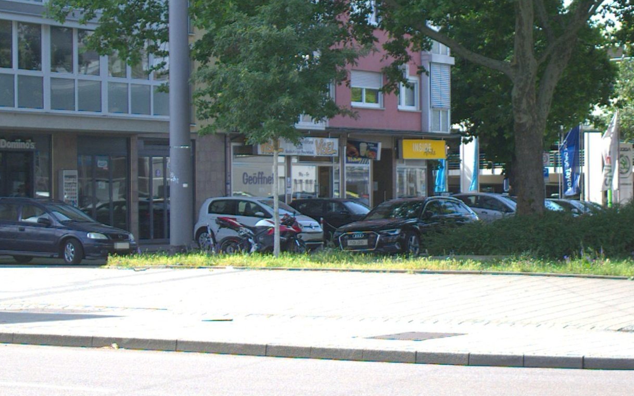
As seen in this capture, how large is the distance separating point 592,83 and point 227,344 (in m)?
33.3

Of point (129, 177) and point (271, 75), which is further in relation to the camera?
point (129, 177)

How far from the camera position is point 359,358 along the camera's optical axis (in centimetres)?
1676

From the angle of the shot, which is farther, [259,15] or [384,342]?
[259,15]

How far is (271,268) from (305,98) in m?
3.79

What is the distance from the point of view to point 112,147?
5030cm

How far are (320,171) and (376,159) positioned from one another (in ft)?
8.67

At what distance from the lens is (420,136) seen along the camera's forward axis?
214 ft

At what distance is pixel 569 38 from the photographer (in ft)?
160

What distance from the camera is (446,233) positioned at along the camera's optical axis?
40362mm

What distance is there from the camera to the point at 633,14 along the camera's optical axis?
48.4 m

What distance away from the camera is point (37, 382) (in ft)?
47.0

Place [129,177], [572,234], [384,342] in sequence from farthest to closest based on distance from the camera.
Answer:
[129,177]
[572,234]
[384,342]

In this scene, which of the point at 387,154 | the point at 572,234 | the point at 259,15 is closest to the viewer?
the point at 259,15

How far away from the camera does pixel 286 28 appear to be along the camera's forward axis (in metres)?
33.3

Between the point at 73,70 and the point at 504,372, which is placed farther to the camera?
the point at 73,70

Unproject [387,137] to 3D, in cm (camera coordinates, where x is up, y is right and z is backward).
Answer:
(215, 252, -6385)

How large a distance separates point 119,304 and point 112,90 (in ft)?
78.2

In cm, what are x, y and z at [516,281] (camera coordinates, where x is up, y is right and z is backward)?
(-125, 299, -2690)

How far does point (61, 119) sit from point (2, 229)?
617cm

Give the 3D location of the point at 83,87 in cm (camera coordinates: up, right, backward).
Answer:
(293, -619, -4713)

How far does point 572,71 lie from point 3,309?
21.8m

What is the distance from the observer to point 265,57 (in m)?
33.1
